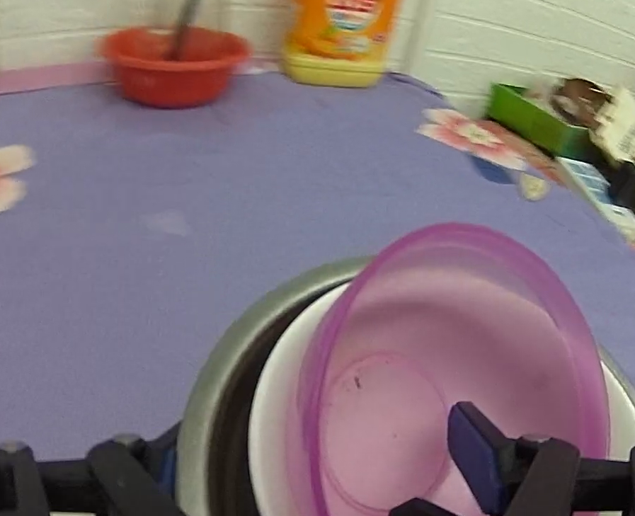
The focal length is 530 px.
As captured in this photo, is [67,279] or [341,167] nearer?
[67,279]

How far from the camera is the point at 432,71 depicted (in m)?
0.886

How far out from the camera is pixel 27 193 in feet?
1.284

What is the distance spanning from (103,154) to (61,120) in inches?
3.91

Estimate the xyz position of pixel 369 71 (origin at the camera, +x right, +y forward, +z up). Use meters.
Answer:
(0.070, 0.702, 0.261)

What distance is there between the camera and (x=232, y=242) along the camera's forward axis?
1.274 feet

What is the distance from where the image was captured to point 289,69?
26.88 inches

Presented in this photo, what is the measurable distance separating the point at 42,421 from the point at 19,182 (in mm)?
249

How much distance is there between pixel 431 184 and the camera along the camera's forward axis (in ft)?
1.694

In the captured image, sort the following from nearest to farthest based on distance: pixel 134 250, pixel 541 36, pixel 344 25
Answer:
1. pixel 134 250
2. pixel 344 25
3. pixel 541 36

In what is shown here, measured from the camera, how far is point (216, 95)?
589 millimetres

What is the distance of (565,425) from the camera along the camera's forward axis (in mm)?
139

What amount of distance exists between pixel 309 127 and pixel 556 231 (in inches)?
11.31

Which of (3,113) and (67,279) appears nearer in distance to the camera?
(67,279)

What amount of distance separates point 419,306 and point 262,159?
0.374 meters

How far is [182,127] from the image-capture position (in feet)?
1.732

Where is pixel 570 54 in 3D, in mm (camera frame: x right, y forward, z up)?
(540, 995, 454)

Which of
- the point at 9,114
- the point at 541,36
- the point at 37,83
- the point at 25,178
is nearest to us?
the point at 25,178

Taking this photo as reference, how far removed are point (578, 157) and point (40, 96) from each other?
2.817 feet

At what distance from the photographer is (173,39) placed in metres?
0.547

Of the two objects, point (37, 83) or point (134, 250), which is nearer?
point (134, 250)

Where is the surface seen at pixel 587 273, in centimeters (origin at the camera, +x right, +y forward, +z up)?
(24.9, 44.3, -1.2)

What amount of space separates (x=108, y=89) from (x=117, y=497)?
1.988 ft
